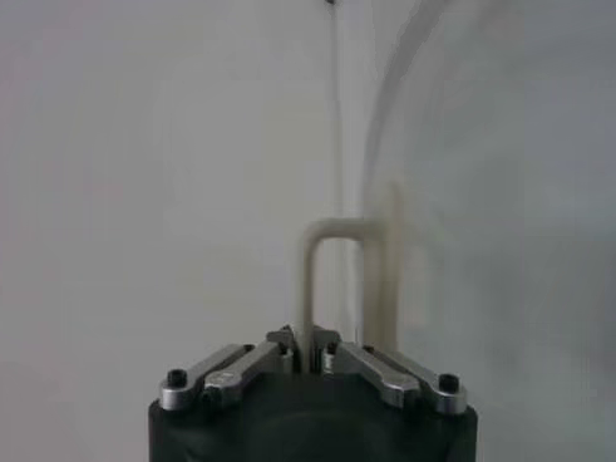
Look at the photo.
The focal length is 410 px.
Is the point at <446, 119> located more distant from the camera compared to the point at <84, 48>? (Y/N)
=> N
distance camera the point at <196, 236>
=> About 548 millimetres from the camera.
How far from the camera would you say the point at <84, 78> is?
=> Maybe 529 millimetres.
How far off is the point at <308, 21> from the point at <196, 236>?
=> The distance is about 326 millimetres.
Tell me the distance from the viewpoint to the point at <24, 332>.
=> 527 millimetres from the camera.
The point at <84, 48> is how far from the point at <24, 332>?
=> ~386 millimetres
Give the depth of the point at <308, 21> relative to the camera.
=> Roughly 557 millimetres.
Guess how far the point at <271, 301> is from the lens.
=> About 561 millimetres from the camera.
